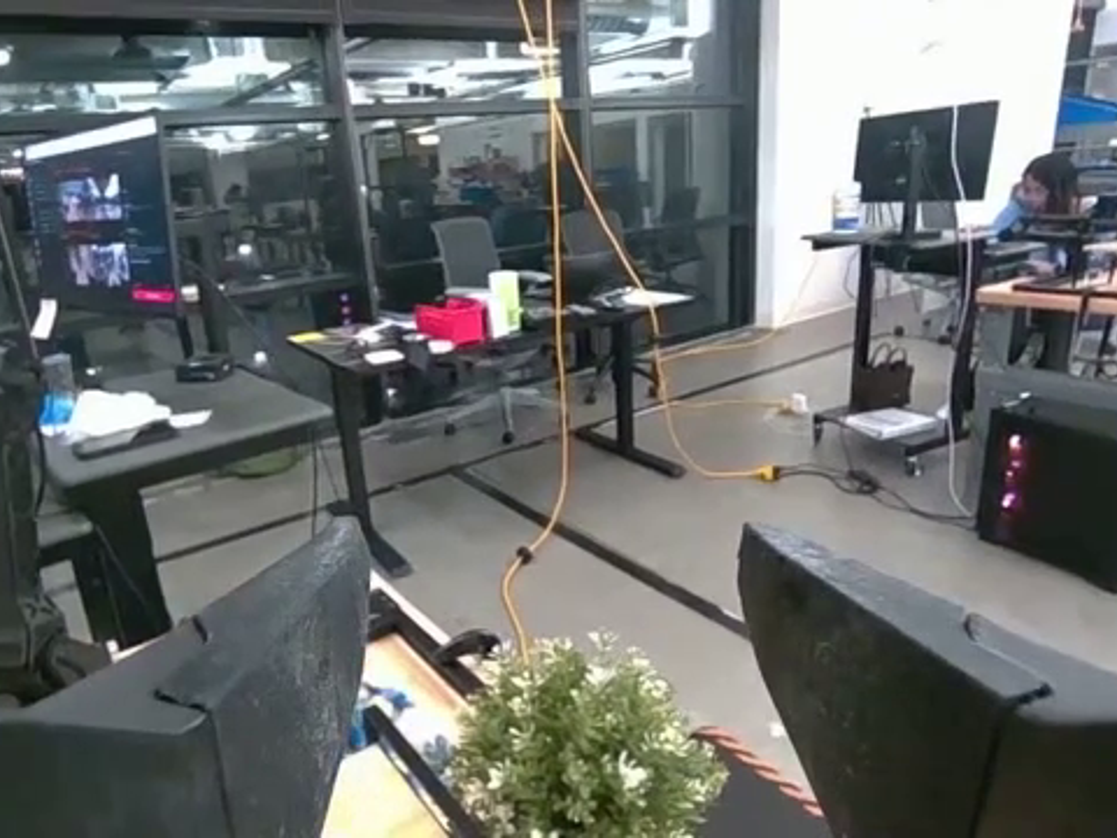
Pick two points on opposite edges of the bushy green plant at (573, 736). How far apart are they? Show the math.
True size ≈ 14.5 cm
Edge pixels: (461, 736), (687, 736)
Size in pixels = 687 - 461 = 226 px
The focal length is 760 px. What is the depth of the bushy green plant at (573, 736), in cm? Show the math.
Depth = focal length * true size / size in pixels = 760 * 14.5 / 226 = 48.8 cm
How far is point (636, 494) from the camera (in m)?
3.317
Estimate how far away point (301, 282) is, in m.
3.665
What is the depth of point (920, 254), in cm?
306.6
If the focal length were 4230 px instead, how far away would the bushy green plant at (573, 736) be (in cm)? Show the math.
Depth = focal length * true size / size in pixels = 4230 * 14.5 / 226 = 271.4 cm
